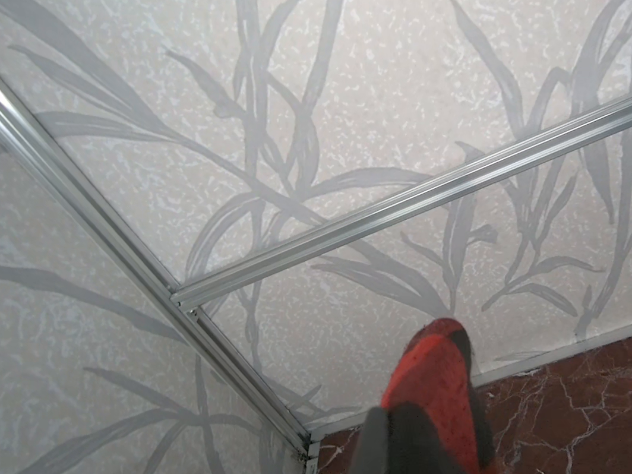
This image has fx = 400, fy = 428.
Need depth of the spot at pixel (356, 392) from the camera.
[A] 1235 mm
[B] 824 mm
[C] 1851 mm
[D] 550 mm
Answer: B
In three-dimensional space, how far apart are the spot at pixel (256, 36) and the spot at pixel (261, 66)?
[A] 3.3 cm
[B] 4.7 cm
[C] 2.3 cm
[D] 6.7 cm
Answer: A
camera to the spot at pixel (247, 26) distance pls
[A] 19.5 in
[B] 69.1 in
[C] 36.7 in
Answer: A
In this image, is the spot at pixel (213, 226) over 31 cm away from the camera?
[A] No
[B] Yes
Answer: B
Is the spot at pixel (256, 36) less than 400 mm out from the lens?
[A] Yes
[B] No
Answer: B
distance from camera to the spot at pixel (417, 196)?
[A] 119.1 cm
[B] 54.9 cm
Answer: B
